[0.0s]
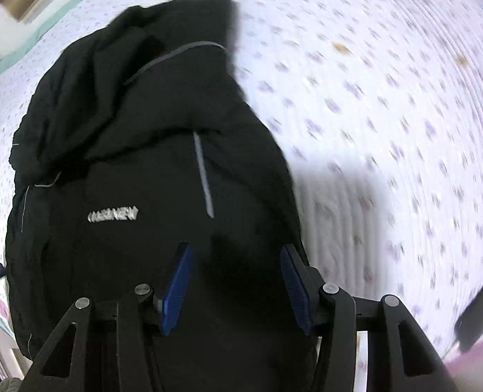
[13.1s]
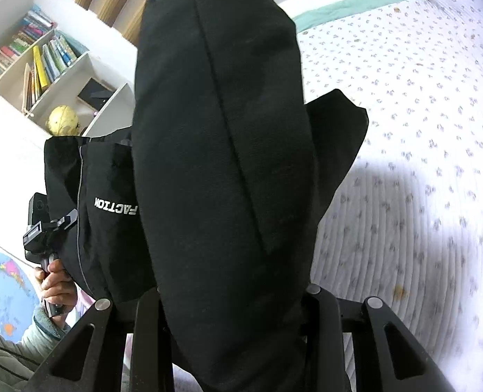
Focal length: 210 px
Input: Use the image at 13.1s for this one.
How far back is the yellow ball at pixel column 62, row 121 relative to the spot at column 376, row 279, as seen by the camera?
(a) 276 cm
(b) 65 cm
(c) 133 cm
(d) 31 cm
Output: (b)
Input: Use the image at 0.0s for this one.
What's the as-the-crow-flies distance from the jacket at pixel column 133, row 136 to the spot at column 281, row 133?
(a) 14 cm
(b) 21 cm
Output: (a)
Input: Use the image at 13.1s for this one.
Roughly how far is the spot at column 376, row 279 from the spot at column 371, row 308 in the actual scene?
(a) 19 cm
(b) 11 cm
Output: (a)
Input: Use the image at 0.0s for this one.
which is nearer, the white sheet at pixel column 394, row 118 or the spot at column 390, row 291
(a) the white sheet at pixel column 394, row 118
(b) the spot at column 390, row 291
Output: (b)
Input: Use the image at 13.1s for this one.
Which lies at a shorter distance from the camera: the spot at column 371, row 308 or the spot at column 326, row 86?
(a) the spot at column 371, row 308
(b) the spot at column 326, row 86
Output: (a)
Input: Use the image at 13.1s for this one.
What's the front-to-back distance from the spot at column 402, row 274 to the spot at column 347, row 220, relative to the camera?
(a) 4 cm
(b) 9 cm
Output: (b)
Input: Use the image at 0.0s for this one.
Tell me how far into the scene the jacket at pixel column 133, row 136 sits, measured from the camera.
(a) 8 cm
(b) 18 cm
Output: (b)
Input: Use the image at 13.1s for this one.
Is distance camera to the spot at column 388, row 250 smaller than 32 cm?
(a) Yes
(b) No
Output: (a)
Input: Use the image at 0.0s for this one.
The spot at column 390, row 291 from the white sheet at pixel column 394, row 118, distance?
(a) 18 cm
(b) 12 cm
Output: (a)
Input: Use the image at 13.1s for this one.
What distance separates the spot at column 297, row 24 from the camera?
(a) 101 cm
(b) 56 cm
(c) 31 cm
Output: (b)
